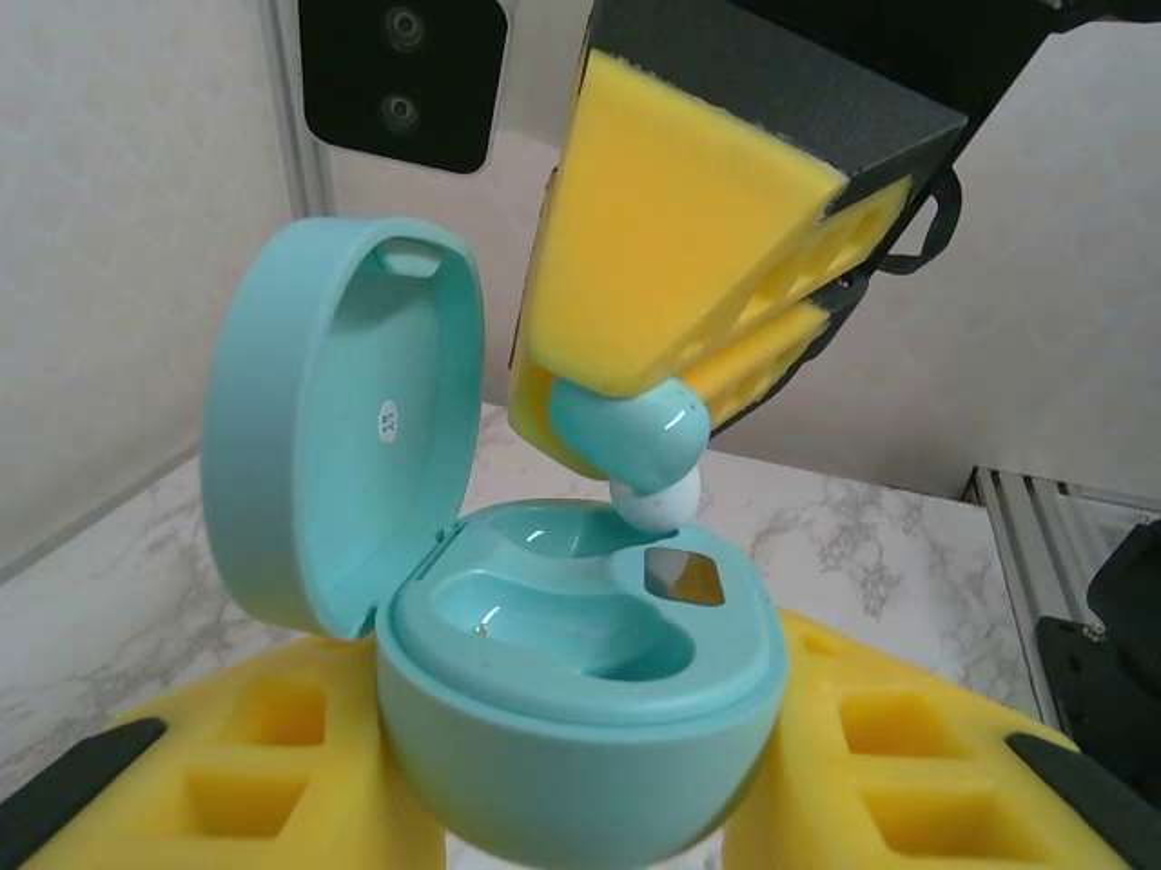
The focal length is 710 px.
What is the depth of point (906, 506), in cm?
63.3
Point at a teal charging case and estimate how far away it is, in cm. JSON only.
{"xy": [577, 711], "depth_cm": 5.2}
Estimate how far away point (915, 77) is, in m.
0.111
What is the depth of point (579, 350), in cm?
8.3
